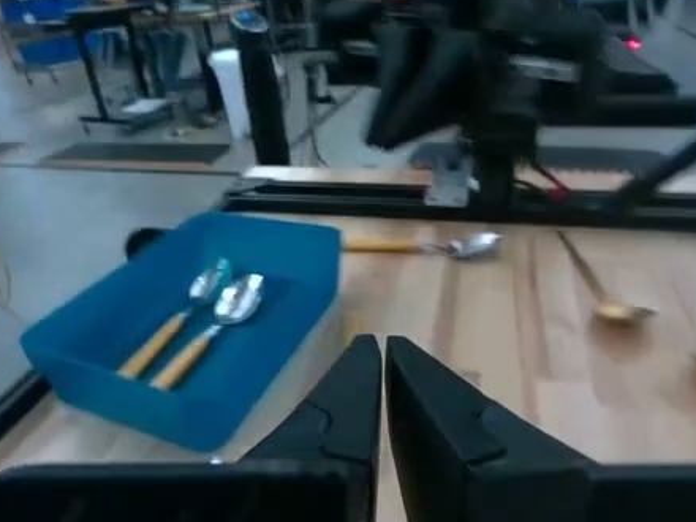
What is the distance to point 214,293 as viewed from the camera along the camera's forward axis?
21.18 inches

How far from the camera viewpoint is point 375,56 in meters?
0.381

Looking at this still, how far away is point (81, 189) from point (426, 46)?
347.5 cm

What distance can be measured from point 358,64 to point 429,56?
9.1cm

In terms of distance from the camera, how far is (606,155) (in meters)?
2.823

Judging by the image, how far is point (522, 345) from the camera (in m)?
0.452

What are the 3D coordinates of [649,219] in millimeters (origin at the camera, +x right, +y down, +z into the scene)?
(355, -49, 609)

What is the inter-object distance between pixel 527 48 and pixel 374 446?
0.289 meters

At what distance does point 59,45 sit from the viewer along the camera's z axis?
507.1 centimetres

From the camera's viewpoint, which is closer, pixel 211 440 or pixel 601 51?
pixel 601 51

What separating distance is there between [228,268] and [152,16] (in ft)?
14.067

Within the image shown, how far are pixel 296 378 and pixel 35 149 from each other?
450.4cm

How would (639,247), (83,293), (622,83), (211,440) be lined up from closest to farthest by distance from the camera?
(211,440) → (83,293) → (639,247) → (622,83)

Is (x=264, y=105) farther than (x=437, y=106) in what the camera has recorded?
Yes

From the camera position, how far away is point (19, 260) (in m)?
2.498

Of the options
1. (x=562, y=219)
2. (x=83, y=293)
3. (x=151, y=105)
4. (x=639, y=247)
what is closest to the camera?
(x=83, y=293)

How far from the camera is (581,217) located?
627 millimetres

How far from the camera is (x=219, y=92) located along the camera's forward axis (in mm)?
4285

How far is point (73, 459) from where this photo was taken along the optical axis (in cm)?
37.3

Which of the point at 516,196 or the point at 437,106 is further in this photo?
the point at 516,196

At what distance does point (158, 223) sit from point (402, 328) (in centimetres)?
252.4

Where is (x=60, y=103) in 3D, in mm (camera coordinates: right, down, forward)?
(-2868, -1571, 5023)

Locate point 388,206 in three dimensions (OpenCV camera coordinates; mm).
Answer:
(53, -72, 686)
